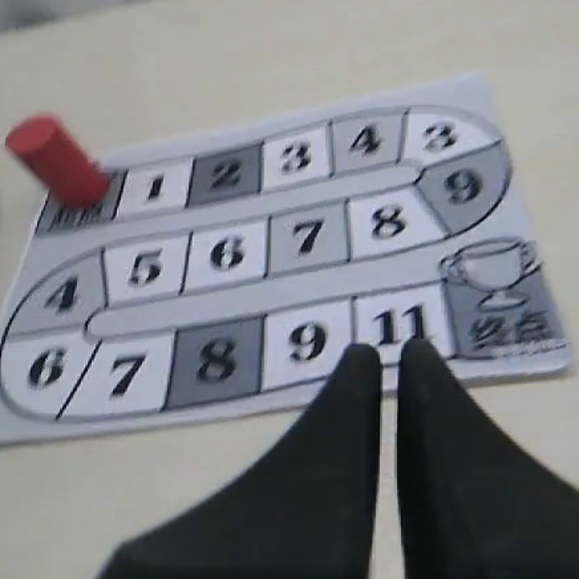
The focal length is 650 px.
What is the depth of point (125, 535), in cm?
27.6
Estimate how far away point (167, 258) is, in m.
0.37
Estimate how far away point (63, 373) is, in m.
0.33
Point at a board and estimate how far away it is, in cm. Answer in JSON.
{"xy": [276, 251], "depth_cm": 35.7}
